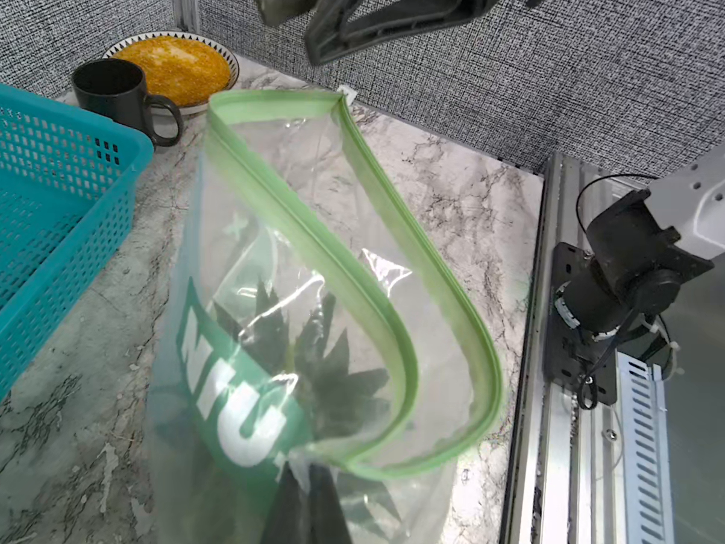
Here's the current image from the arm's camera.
<question>Depth check: is point (59,450) in front of point (459,530) from the camera's point of view? Answer yes or no.</question>
<answer>Yes.</answer>
<question>How far does the camera sit from point (670,543)?</question>
<answer>40.4 cm.</answer>
<question>Ranking point (81,518) and point (10,161) by distance from the camera, which comes out farther?</question>
<answer>Point (10,161).</answer>
<question>How far does point (81,518) sit from point (670,543)?</question>
<answer>48.7 cm.</answer>
<question>What distance is point (620,288) from the camera at?</question>
<answer>43.0 cm.</answer>
<question>If I'm looking through this camera, how far away is point (712,379)?</question>
<answer>52.4 cm.</answer>
<question>Find the distance between point (620,288) and point (459,530).</question>
<answer>25.7 cm.</answer>
